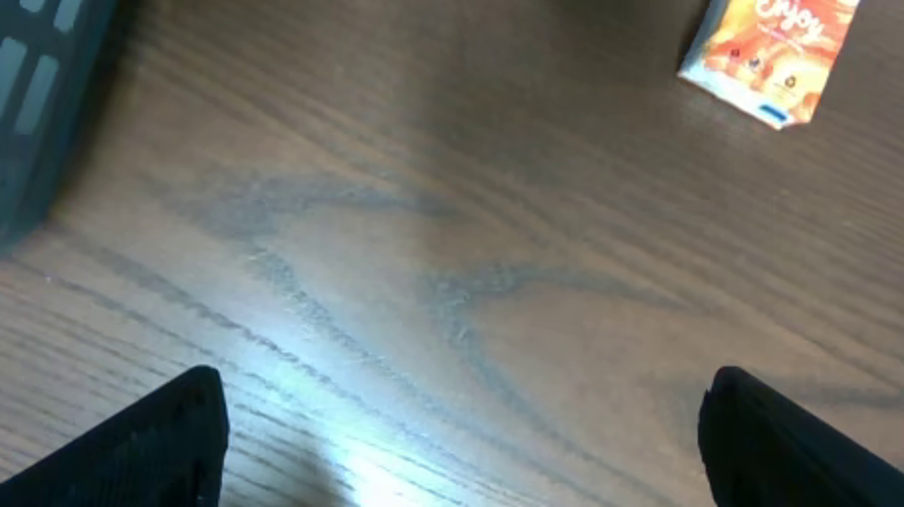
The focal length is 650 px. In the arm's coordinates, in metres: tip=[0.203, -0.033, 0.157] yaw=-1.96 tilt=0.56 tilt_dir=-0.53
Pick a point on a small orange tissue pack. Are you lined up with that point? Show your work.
Small orange tissue pack: pixel (766, 46)
Going straight down, the gripper lands at: (422, 297)
Offset right in the picture ≈ 0.130 m
Offset up in the picture ≈ 0.100 m
Picture right, in the arm's axes = (cos(yaw), sin(yaw)) = (cos(-1.96), sin(-1.96)) = (-0.379, -0.925)
Picture up, in the arm's axes = (-sin(yaw), cos(yaw)) = (0.925, -0.379)
Move = offset right × picture right + offset up × picture up = 0.130 × (-0.379, -0.925) + 0.100 × (0.925, -0.379) = (0.043, -0.158) m
Goal = tip + move = (0.203, -0.033) + (0.043, -0.158) = (0.246, -0.191) m
Length of the move = √(0.043² + (-0.158)²) = 0.164 m
Lined up (within 0.02 m)? 0.164 ≥ 0.02, so no
